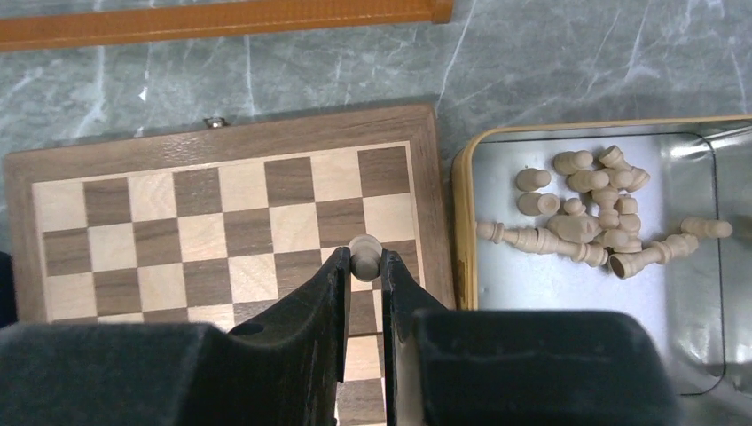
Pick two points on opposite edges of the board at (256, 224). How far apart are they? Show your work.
Actual size ≈ 28.7 cm
Edge pixels: (14, 249), (443, 205)
Size in pixels = √((443 − 14)² + (249 − 205)²) = 431 px
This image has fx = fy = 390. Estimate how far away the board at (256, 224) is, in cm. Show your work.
Depth = focal length × actual size / size in pixels = 390 × 28.7 / 431 = 26.0 cm
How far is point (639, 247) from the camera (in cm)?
25.0
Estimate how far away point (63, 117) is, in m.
0.278
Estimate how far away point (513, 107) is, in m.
0.270
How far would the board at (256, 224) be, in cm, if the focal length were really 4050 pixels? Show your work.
Depth = focal length × actual size / size in pixels = 4050 × 28.7 / 431 = 269.7 cm
